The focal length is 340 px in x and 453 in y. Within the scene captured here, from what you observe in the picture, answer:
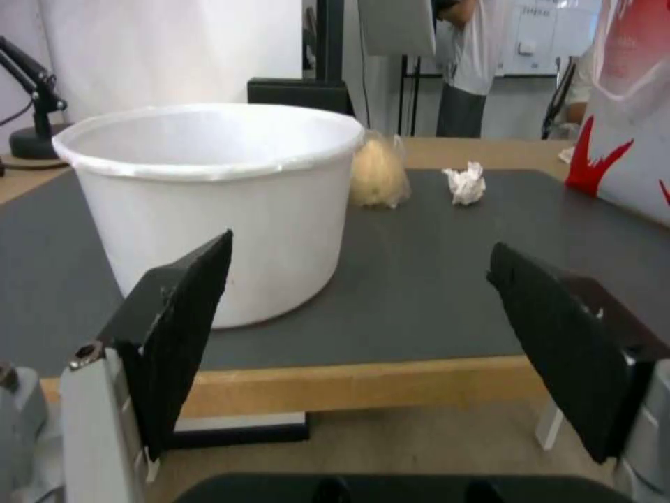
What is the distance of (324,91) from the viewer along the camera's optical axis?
2.179ft

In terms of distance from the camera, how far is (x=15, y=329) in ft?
0.733

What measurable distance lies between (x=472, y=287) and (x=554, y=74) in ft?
11.497

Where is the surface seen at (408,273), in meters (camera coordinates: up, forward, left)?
(-0.014, 0.300, -0.065)

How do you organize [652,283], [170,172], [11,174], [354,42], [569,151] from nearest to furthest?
1. [170,172]
2. [652,283]
3. [11,174]
4. [569,151]
5. [354,42]

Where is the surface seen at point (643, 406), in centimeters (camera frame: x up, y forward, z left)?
(-2.4, 6.9, -6.4)

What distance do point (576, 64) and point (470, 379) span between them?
232.8cm

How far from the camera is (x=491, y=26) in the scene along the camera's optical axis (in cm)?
203.4

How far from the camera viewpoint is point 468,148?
2.421 feet

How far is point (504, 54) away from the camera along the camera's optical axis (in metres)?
2.919

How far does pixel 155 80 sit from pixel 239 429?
82.2 cm

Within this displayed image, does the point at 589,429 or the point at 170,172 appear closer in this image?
the point at 589,429

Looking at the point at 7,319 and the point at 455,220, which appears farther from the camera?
the point at 455,220

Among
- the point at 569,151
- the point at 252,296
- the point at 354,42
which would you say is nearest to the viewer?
the point at 252,296

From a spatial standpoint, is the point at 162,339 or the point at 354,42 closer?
the point at 162,339

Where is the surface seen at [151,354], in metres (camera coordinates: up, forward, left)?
(-0.017, 0.077, 0.042)

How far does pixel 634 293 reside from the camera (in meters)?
0.279

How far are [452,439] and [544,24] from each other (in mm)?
2945

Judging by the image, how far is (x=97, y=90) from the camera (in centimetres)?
74.8

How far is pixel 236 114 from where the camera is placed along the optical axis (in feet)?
1.196

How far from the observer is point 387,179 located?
0.405m

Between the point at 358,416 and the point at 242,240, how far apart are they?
113.0 cm

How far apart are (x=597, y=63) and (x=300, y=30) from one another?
1.826 feet
